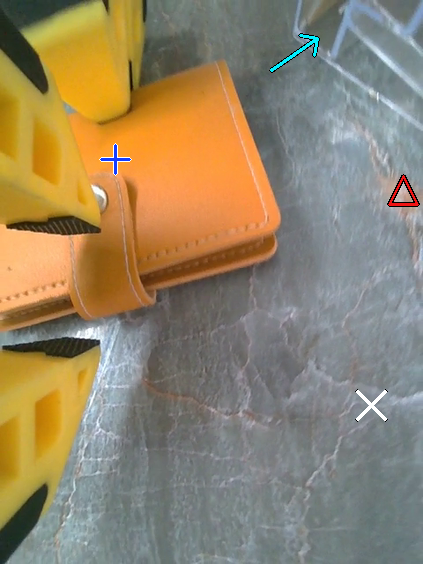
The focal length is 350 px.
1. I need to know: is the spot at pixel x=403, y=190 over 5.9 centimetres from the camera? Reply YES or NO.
YES.
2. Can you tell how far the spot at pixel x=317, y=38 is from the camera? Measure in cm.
12.9 centimetres.
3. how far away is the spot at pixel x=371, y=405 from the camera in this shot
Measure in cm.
9.7 centimetres.
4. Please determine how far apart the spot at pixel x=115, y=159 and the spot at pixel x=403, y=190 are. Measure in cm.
9.4 centimetres.
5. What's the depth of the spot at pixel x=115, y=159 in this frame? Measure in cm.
11.4 centimetres.
